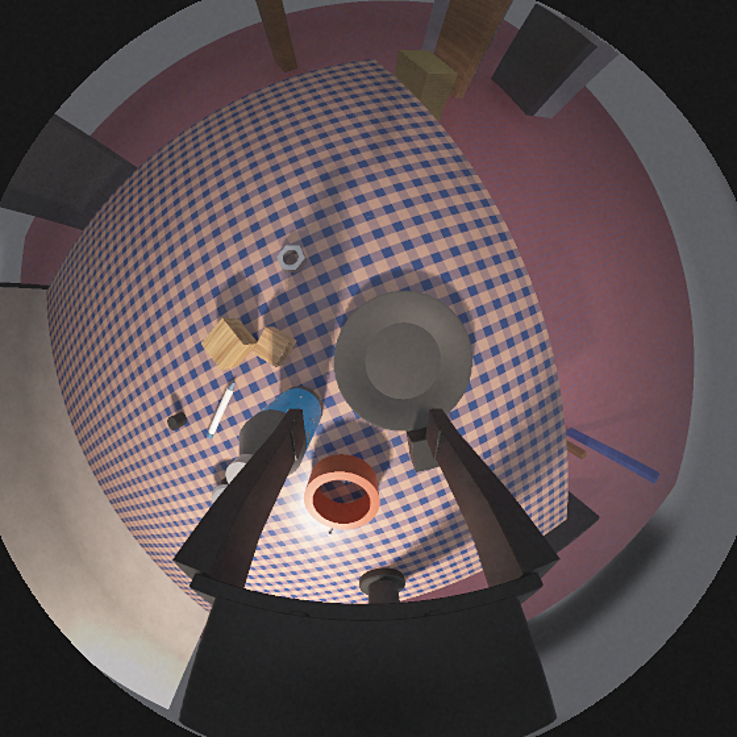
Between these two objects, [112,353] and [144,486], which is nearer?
[112,353]

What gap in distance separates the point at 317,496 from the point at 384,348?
22.7 cm

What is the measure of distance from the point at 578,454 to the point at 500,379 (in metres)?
1.291

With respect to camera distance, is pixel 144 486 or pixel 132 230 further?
pixel 144 486

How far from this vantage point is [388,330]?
1.014 ft

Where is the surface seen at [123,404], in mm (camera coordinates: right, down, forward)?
(-466, 69, 313)

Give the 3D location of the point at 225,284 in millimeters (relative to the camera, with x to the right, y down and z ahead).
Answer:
(-198, -116, 297)

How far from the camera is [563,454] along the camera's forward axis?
0.352 metres

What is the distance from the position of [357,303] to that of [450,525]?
388 mm

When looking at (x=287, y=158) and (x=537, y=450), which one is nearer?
(x=287, y=158)

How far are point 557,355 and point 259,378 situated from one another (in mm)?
1611

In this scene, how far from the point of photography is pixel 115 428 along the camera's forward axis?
1.043 feet

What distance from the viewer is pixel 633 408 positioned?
1.347 metres

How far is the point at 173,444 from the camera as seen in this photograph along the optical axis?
32.5cm

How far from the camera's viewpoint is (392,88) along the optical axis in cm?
25.2

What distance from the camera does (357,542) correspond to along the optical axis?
35.7 cm

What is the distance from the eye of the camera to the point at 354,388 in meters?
0.307
